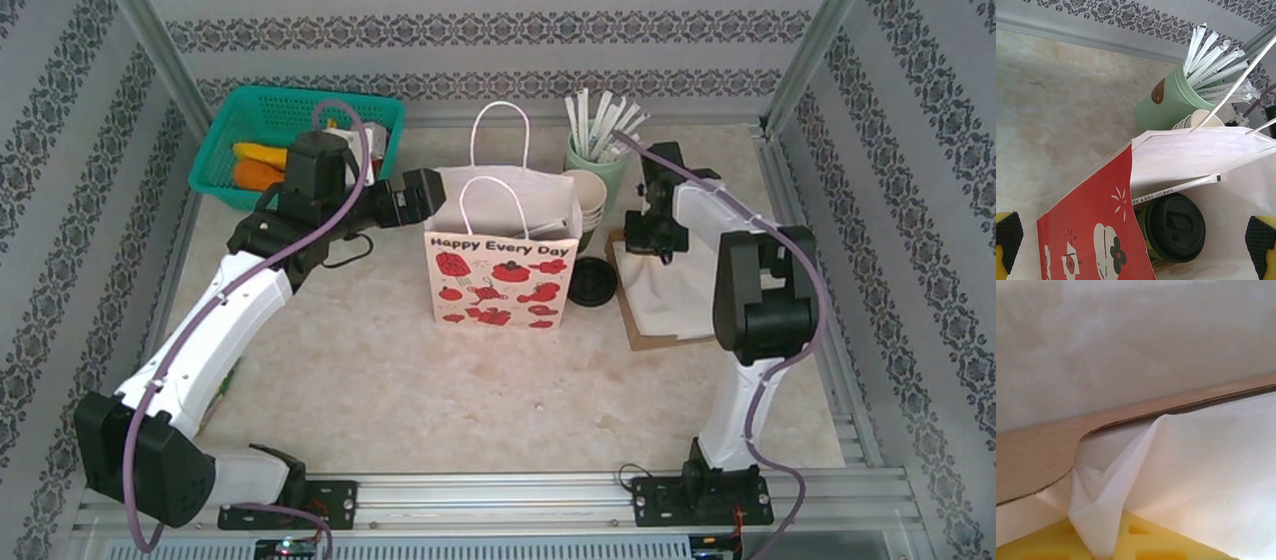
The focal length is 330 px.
In this image, is the white paper napkin at [1236, 477] less than 0.09 m from the tips of the fingers? Answer yes or no.
Yes
